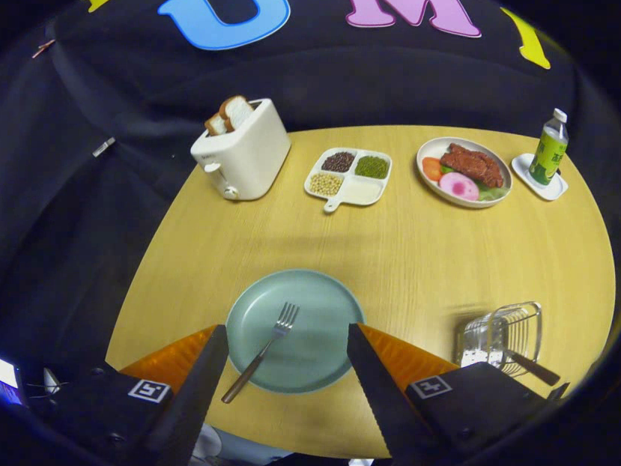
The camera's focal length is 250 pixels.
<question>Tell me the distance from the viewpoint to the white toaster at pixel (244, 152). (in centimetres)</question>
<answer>41.8 centimetres</answer>
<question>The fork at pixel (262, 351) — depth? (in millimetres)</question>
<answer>296 millimetres</answer>
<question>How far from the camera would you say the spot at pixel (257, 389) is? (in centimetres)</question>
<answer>27.2 centimetres</answer>
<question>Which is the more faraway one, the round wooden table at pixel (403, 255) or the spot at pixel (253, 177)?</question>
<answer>the spot at pixel (253, 177)</answer>
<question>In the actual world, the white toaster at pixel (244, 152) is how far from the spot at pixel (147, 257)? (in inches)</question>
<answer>14.1 inches</answer>
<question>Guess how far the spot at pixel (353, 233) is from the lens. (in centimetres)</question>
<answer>40.9 centimetres</answer>
